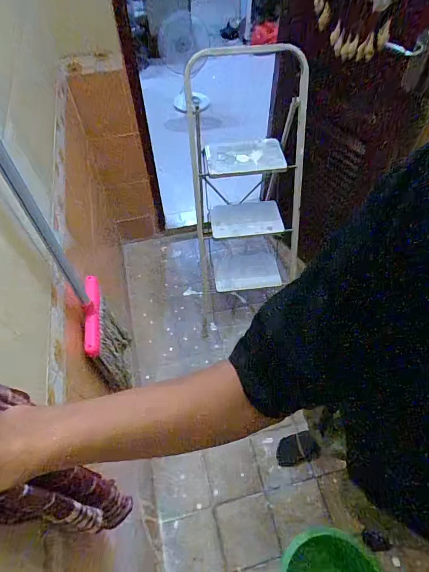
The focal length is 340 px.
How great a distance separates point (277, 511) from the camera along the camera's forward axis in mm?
1246

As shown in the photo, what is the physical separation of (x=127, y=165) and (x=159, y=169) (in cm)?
19.6

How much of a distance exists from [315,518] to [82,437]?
1.29 m

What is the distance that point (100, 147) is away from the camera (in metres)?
1.50

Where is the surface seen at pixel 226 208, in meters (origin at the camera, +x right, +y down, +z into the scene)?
(0.050, -0.322, 1.432)

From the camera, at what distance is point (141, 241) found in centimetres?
188.3

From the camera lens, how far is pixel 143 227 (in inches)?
74.29

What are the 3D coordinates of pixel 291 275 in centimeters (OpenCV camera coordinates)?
(36.1, -4.7, 160.7)

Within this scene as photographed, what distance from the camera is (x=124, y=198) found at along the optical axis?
1.74 meters

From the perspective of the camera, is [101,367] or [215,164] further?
[215,164]

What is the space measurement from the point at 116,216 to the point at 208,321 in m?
0.76

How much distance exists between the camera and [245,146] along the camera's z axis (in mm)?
1334

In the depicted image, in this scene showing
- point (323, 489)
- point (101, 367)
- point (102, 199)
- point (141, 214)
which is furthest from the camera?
point (141, 214)

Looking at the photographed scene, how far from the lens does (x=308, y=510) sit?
1233 millimetres

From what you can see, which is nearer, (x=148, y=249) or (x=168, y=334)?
(x=168, y=334)

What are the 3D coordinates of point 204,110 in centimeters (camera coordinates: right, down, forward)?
(-5.7, -105.8, 206.9)

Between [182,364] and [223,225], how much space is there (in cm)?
64.1

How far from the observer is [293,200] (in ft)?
4.74

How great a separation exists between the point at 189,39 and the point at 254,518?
211.5 centimetres

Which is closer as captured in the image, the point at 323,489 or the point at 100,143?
the point at 323,489

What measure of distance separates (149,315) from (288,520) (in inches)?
39.46

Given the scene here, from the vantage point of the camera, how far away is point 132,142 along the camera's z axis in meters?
1.47

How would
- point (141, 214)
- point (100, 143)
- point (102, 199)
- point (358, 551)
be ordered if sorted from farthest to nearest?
1. point (141, 214)
2. point (102, 199)
3. point (100, 143)
4. point (358, 551)
